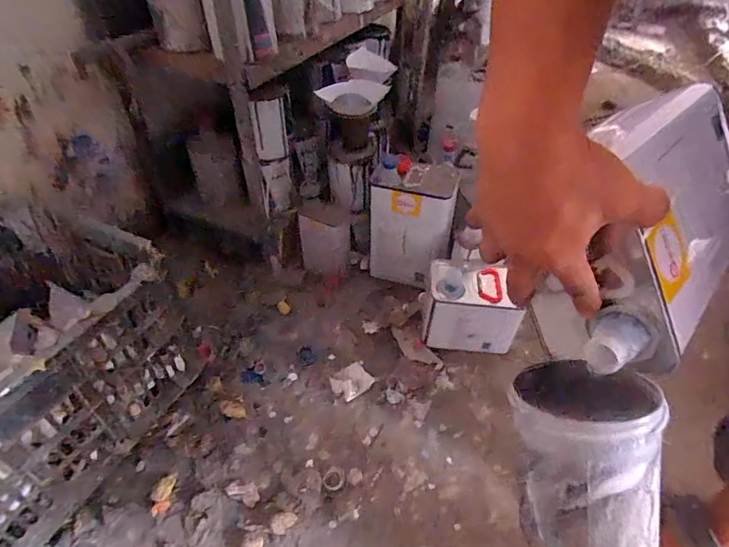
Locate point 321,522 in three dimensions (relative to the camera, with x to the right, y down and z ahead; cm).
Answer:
(-6.2, 36.1, 64.4)

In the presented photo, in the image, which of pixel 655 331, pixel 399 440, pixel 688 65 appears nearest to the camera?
pixel 655 331

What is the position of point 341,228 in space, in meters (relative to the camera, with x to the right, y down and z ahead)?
(-0.053, -0.105, 1.030)

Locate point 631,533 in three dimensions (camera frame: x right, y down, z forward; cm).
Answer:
(16.3, 15.8, 27.0)

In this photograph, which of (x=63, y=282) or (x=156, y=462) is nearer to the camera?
(x=156, y=462)

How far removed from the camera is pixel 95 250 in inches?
33.12

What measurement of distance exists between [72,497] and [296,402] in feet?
1.159

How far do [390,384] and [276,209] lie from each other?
460mm

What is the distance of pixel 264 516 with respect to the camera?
0.645 metres

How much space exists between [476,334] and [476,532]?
32.8 cm

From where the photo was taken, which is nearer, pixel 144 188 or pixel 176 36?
pixel 176 36

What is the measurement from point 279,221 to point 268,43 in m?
0.363

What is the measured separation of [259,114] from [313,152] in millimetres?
138

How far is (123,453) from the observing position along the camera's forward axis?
69.7cm

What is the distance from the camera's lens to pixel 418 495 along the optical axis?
2.227ft

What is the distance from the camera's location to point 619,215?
10.77 inches

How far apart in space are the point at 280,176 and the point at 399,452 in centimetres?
61.1

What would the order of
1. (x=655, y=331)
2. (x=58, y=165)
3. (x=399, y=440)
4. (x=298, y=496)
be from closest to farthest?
(x=655, y=331)
(x=298, y=496)
(x=399, y=440)
(x=58, y=165)

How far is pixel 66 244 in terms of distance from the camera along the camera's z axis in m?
0.802

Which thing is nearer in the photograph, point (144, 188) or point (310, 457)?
point (310, 457)

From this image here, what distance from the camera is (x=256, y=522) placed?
0.641 metres

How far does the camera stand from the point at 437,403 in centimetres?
79.1

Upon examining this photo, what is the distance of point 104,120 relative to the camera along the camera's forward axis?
2.807 ft
